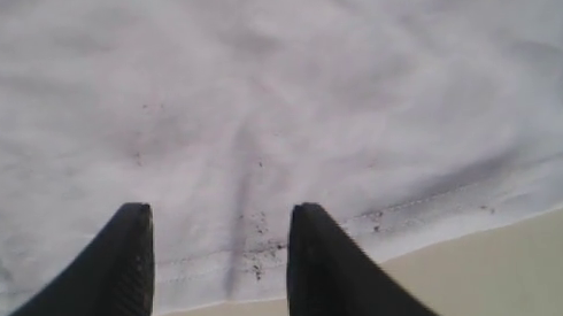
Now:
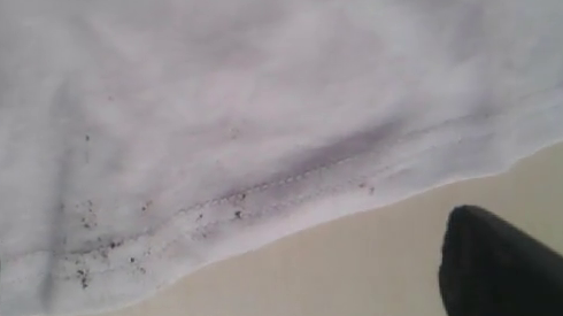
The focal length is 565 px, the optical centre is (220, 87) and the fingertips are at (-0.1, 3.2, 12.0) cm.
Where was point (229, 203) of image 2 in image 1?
[369, 219]
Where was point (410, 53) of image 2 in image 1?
[519, 96]
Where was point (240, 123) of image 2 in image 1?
[376, 154]
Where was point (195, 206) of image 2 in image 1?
[342, 220]
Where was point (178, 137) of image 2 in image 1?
[328, 165]
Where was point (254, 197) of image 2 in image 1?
[389, 215]
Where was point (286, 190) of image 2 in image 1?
[416, 209]
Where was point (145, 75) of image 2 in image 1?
[302, 116]
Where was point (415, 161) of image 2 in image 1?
[530, 188]
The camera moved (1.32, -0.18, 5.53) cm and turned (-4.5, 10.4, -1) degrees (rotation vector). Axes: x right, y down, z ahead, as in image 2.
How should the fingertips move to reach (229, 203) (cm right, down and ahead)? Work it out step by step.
Match in image 1: (369, 219)
Lens distortion: small
With the camera's turn undone = (369, 219) rotated by (4.5, -10.4, 1) degrees = (260, 171)
Shift in y = 171 − 203 = -32 px
Pixels from centre = 171 − 87 = 84 px
Depth = (focal length × move down − pixels from centre × move ahead) ÷ shift = (565 × (-0.18) − 84 × 5.53) ÷ (-32) = (-101.7 − 464.52) ÷ (-32) = -566.22 ÷ (-32) = 17.7 cm
Right of the camera = (x − centre x) × depth ÷ focal length = (229 − 220) × 17.7 ÷ 565 = 0.3 cm
Down from the camera = (y − centre y) × depth ÷ focal length = (203 − 87) × 17.7 ÷ 565 = 3.6 cm
Offset = (right, down, depth) − fingertips = (0.3, 3.6, 17.7) − (-0.1, 3.2, 12.0) = (0.4, 0.4, 5.7) cm
If I closed now, would that point be between the fingertips? no
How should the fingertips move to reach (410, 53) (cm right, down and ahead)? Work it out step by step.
Match in image 1: (519, 96)
Lens distortion: small, but the parallax is too slight for a reliable depth
Depth by eye ≈ 18.3 cm
Right of the camera = (x − centre x) × depth ÷ focal length = (410 − 220) × 18.3 ÷ 565 = 6.2 cm
Down from the camera = (y − centre y) × depth ÷ focal length = (53 − 87) × 18.3 ÷ 565 = -1.1 cm
Offset = (right, down, depth) − fingertips = (6.2, -1.1, 18.3) − (-0.1, 3.2, 12.0) = (6.3, -4.3, 6.3) cm
If I closed now, would that point be between the fingertips? no
